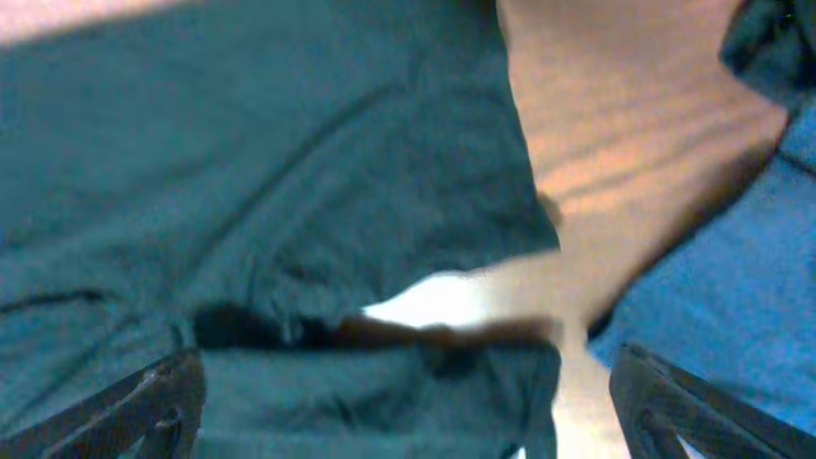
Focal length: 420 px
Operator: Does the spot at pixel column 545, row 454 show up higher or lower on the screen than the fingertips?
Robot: lower
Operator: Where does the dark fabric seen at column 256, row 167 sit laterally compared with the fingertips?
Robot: left: 4.2 inches
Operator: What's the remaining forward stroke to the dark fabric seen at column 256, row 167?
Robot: approximately 8.3 inches
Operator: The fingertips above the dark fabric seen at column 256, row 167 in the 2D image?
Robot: no
